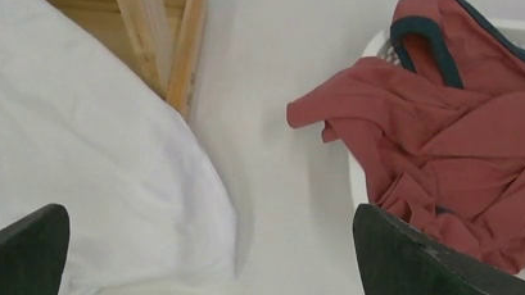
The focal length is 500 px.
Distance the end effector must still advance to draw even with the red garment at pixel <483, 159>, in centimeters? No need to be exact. That'd be 19 cm.
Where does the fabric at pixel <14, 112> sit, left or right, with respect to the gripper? Left.
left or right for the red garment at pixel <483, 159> Right, as far as I can tell.
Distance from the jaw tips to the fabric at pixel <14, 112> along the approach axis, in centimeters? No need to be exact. The fabric at pixel <14, 112> is 23 cm ahead.
